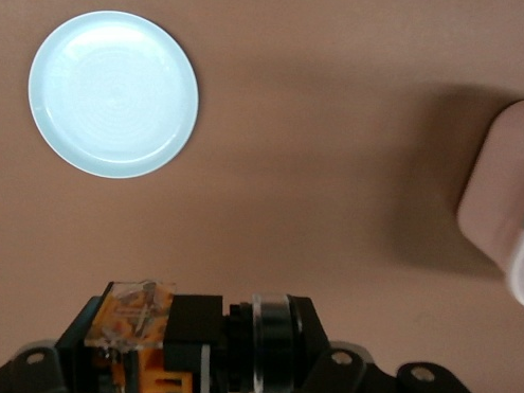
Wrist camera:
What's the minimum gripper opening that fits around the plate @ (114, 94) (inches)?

~7.2 in

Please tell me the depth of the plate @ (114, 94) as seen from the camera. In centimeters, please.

~46.8 cm

